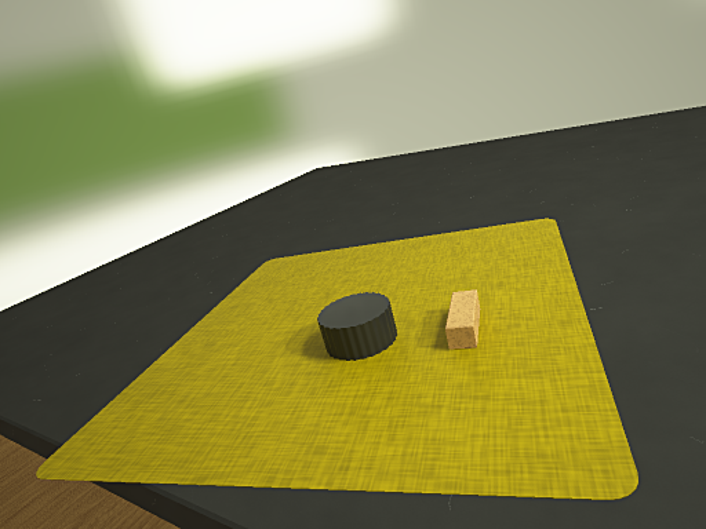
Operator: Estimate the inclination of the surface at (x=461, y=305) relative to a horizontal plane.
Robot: 0 deg.
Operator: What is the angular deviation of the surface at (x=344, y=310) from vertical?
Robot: 90 deg.
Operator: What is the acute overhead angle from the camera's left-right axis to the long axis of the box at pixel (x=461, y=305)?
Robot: 74 deg.
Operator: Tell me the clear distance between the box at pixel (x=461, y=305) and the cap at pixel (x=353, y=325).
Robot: 4 centimeters.
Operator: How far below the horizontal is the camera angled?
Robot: 19 deg.
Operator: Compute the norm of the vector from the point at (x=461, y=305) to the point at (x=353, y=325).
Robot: 8 centimeters.
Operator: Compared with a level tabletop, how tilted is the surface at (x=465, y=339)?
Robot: 90 deg.
